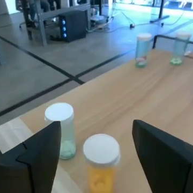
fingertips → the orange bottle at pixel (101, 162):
2.7 centimeters
